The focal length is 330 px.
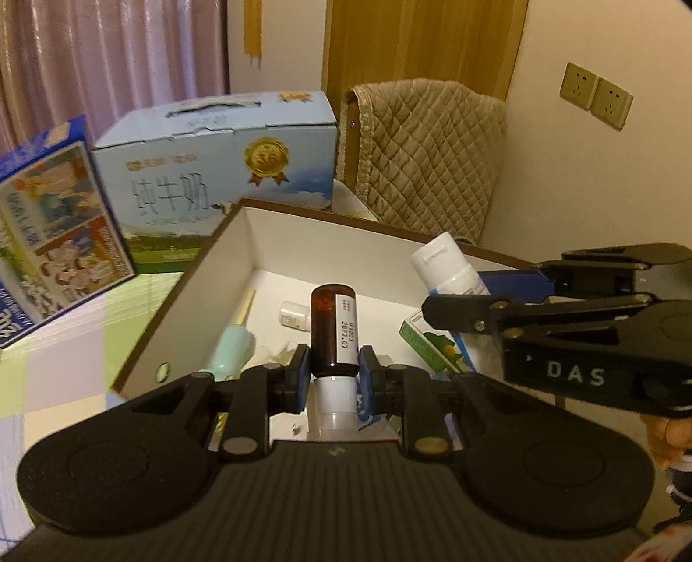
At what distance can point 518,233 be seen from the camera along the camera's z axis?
778 millimetres

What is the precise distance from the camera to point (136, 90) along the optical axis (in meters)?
0.840

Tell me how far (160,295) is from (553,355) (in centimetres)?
42.8

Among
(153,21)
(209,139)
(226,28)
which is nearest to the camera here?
(209,139)

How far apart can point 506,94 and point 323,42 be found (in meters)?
0.501

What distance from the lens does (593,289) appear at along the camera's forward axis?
0.131m

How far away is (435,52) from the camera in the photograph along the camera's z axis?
1.574ft

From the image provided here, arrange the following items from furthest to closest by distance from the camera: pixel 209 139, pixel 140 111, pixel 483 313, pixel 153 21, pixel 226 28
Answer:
1. pixel 226 28
2. pixel 153 21
3. pixel 140 111
4. pixel 209 139
5. pixel 483 313

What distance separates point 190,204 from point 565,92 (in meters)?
0.759

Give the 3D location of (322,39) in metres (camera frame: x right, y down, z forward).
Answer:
(-0.034, -0.371, 0.402)

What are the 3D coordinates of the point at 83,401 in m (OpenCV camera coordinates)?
(-0.300, 0.142, 0.266)

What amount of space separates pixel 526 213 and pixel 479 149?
0.231 meters

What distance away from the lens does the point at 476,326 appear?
134mm

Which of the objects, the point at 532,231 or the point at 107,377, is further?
the point at 532,231

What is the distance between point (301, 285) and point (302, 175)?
143 millimetres

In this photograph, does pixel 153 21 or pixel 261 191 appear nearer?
pixel 261 191

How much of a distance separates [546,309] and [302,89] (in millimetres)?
573

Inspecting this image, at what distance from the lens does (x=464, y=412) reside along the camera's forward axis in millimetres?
82

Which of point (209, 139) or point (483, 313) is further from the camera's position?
point (209, 139)

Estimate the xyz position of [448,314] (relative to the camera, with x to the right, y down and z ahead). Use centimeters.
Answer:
(4.7, 1.5, 14.6)

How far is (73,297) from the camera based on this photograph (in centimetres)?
33.2

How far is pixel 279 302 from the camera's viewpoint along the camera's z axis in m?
0.394

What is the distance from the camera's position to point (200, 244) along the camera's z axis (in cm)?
37.9
